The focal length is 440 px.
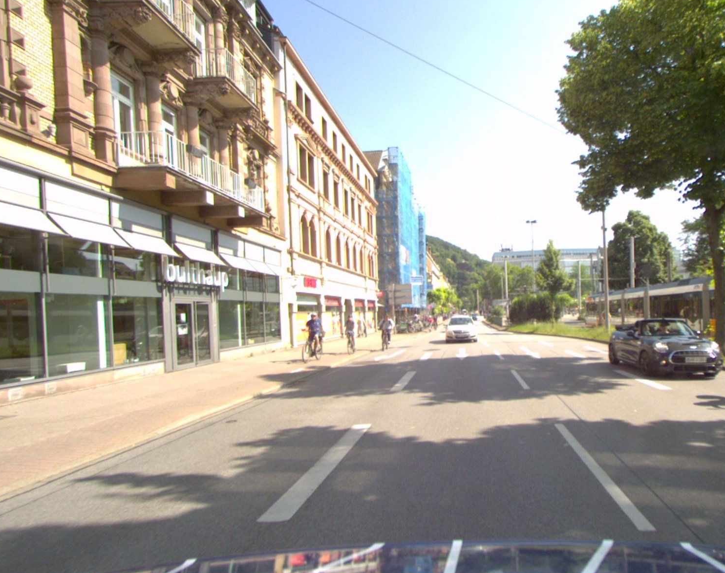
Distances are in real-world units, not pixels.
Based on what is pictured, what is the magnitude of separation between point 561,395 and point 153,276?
12.0m

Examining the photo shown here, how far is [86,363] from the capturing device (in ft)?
40.7

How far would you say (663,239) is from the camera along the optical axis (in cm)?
5479

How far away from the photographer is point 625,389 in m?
8.40

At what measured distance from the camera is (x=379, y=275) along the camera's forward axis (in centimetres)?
4580

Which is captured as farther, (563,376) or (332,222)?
(332,222)

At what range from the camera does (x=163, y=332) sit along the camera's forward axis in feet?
47.3

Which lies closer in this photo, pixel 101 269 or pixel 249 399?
pixel 249 399

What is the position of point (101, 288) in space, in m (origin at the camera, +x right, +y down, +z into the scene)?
(-6.04, 0.11, 12.40)

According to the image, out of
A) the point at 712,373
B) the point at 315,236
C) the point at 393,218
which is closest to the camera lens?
the point at 712,373

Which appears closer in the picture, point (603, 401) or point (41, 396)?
point (603, 401)

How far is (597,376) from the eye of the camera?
10195 mm

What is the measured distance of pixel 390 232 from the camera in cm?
5038

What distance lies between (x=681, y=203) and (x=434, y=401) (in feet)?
29.2

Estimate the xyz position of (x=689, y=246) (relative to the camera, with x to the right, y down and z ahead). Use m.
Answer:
(30.18, -3.93, 36.12)

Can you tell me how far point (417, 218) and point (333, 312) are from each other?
3798 cm

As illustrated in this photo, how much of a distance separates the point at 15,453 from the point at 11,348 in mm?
13324

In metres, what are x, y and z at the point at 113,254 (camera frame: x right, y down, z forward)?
(-5.86, -0.71, 12.62)

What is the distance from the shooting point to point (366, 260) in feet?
134

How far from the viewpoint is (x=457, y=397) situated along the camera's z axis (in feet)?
28.6

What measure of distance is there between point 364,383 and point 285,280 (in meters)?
12.1

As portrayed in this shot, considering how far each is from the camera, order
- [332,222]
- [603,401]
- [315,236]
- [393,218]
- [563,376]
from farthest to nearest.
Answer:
[393,218]
[332,222]
[315,236]
[563,376]
[603,401]

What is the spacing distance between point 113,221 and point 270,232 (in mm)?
9877
